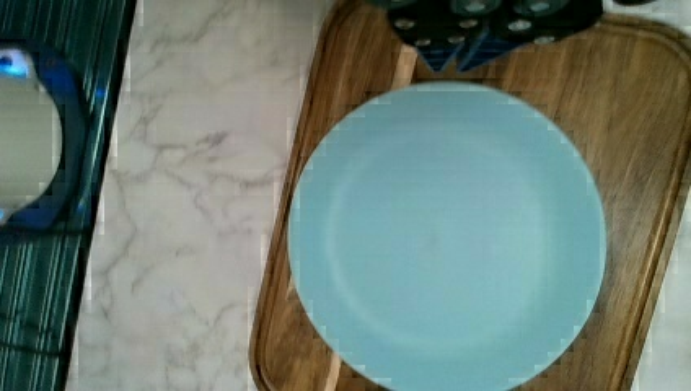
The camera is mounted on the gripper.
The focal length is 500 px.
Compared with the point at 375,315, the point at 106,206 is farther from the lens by 8.9 cm.
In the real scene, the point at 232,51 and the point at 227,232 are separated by 17.6 cm, point to point.
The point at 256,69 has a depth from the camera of 48.3 cm.
